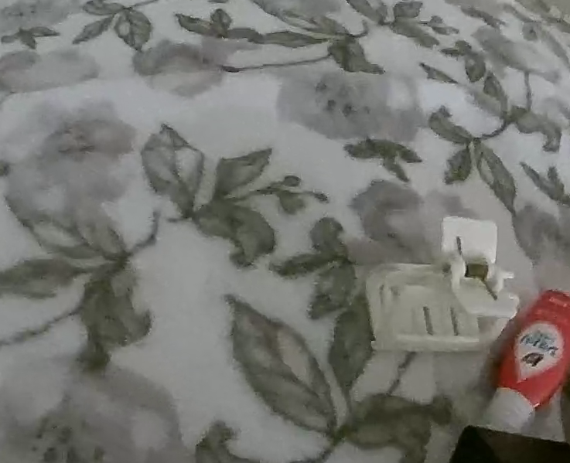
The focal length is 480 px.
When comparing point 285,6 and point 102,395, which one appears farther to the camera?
point 285,6

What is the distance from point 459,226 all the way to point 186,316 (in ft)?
0.336

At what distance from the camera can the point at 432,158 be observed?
0.745 feet

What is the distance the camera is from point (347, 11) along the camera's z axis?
0.927 ft

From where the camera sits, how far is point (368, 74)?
0.233 m

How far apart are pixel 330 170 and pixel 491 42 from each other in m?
0.190

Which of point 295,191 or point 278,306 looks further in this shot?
point 295,191

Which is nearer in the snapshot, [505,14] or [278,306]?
[278,306]

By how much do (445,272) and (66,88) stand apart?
19.2 cm

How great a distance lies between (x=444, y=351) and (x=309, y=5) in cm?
22.0

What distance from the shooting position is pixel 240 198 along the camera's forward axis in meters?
0.197

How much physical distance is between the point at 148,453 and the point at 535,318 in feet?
0.535

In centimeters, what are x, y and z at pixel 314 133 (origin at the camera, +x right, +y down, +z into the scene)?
(1.5, -4.6, 22.1)

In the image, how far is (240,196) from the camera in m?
0.198

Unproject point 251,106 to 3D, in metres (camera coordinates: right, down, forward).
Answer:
(-0.014, -0.059, 0.218)

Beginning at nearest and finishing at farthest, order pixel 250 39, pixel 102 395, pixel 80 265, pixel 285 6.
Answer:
1. pixel 102 395
2. pixel 80 265
3. pixel 250 39
4. pixel 285 6

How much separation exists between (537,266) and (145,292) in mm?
180

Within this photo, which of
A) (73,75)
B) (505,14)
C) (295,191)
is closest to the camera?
(295,191)

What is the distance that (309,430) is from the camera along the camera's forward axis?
6.14 inches

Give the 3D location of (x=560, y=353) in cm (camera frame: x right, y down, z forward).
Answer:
(11.3, 4.0, 16.5)

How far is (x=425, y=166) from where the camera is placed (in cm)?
22.4

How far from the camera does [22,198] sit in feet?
0.605

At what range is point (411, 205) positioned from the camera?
0.211 metres
